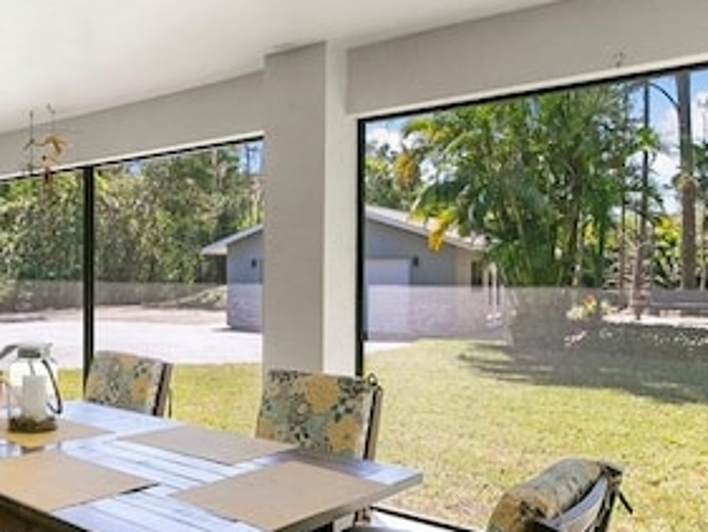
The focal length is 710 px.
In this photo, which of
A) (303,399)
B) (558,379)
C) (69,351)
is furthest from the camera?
(69,351)

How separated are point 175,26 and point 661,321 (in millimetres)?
2708

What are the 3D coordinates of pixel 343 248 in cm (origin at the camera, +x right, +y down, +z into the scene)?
(-9, -10, 402)

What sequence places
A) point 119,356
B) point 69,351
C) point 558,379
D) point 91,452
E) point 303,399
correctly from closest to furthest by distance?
point 91,452 < point 303,399 < point 119,356 < point 558,379 < point 69,351

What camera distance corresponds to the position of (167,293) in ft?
17.6

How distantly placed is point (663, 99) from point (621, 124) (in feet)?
0.66

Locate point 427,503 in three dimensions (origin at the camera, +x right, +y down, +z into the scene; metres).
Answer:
(0.37, 1.34, 4.21)

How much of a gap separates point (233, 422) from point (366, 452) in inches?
101

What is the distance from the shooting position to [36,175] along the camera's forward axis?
17.4 ft

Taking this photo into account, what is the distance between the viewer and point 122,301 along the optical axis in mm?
5526

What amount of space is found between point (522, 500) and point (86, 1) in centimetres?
278

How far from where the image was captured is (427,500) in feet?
13.8

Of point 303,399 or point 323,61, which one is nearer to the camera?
point 303,399

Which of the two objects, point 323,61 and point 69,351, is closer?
point 323,61

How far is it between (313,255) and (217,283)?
1.45m

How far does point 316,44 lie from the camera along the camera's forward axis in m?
3.87

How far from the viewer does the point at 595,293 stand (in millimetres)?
3850

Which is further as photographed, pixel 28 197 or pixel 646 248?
pixel 28 197

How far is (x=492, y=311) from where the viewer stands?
4105 millimetres

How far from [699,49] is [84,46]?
282cm

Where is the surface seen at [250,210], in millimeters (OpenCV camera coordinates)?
(-743, -384, 4875)

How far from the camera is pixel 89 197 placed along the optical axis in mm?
5532

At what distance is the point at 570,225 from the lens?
12.9 ft
